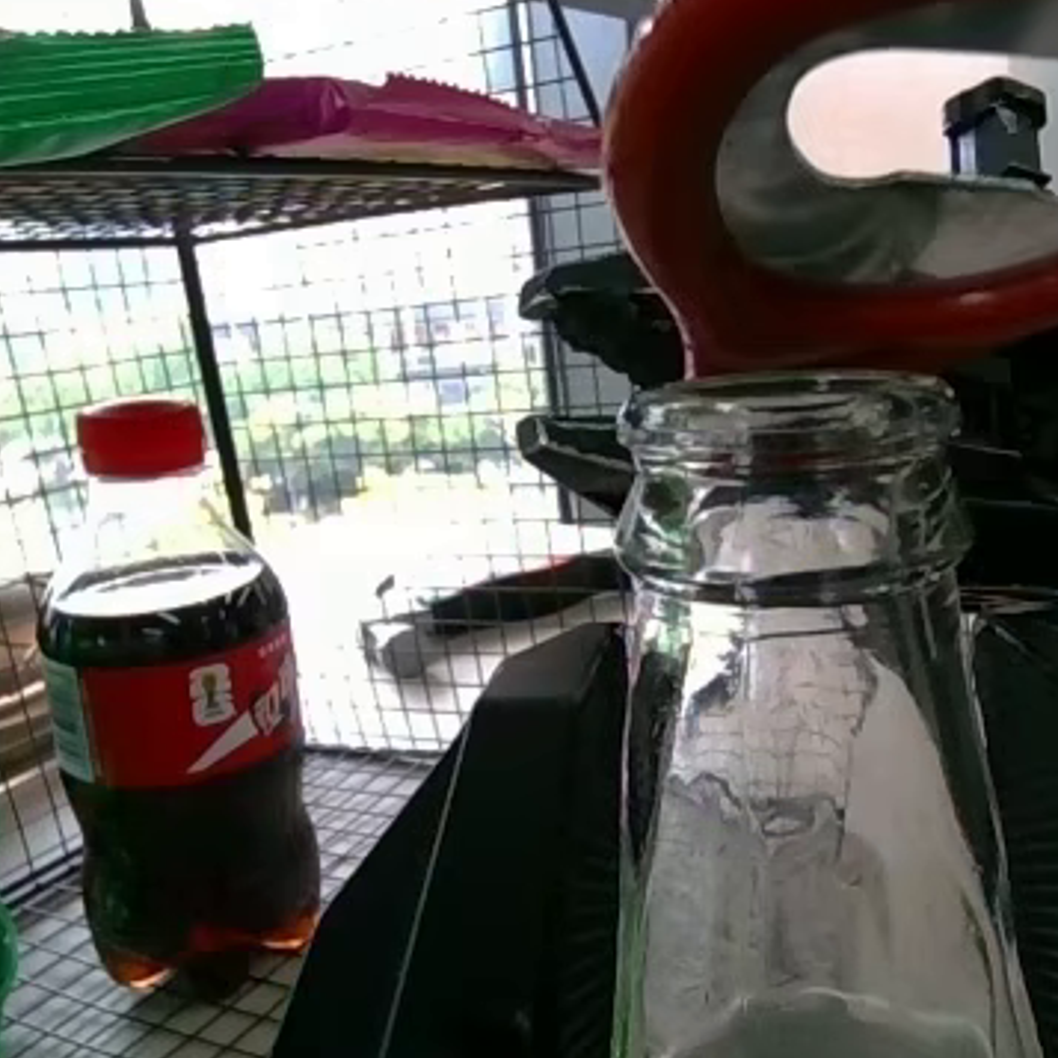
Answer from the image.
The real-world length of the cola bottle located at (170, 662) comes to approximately sixteen centimetres.
